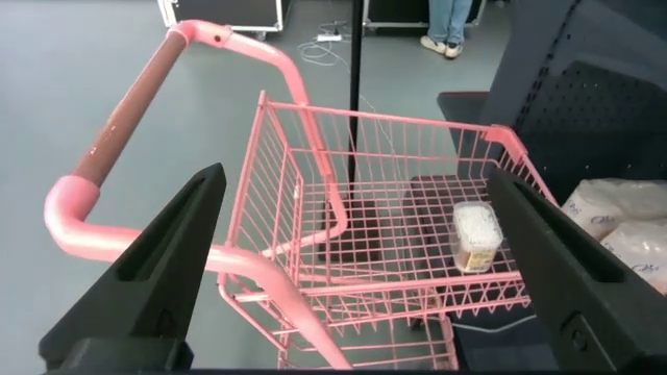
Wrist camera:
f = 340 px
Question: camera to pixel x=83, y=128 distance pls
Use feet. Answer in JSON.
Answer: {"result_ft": 5.6}

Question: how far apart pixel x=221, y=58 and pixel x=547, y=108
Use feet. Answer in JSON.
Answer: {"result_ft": 6.6}

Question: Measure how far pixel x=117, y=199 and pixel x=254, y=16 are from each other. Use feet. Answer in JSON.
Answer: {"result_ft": 4.8}

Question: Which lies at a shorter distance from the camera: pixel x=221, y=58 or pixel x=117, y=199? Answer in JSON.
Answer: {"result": "pixel x=117, y=199"}

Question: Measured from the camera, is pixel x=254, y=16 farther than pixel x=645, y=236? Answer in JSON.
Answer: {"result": true}

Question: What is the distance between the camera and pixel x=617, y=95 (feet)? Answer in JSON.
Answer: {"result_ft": 2.0}

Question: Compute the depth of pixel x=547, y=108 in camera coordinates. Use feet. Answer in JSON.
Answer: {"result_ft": 2.1}

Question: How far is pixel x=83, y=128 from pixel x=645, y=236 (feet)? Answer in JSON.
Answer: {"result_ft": 7.0}

